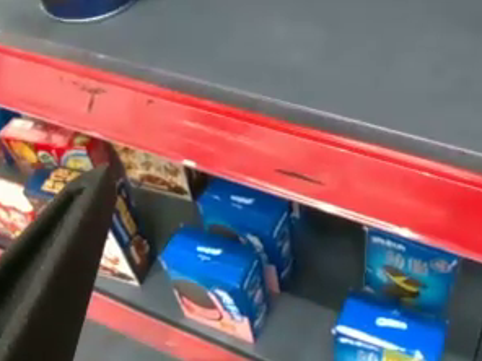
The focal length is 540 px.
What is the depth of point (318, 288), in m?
0.634
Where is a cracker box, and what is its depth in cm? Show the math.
Position in the image: (214, 267)
Opposite edges: (162, 260), (266, 301)
Size in the image = √((266 − 162)² + (301 − 260)²) = 112 px
True size ≈ 12.1 cm
Depth = focal length × true size / size in the image = 540 × 12.1 / 112 = 58.3 cm
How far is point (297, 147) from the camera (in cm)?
26.8
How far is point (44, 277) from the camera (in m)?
0.088
